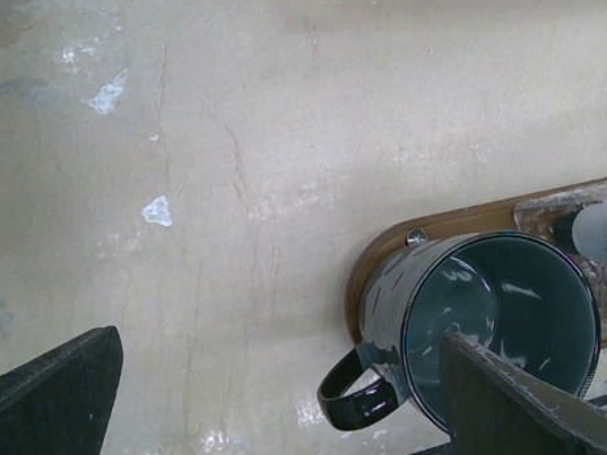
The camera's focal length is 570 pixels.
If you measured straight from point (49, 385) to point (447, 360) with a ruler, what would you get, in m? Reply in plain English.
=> The Euclidean distance from point (49, 385) to point (447, 360) measures 0.088 meters.
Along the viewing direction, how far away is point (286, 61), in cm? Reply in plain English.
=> Point (286, 61) appears at a camera distance of 33.8 centimeters.
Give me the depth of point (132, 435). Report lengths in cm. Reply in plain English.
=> Point (132, 435) is at a depth of 32.1 centimeters.
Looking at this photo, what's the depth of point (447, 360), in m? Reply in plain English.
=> The distance between the lens and point (447, 360) is 0.135 meters.
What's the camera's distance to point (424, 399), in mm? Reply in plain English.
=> Point (424, 399) lies at roughly 231 millimeters from the camera.
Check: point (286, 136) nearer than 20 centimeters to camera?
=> no
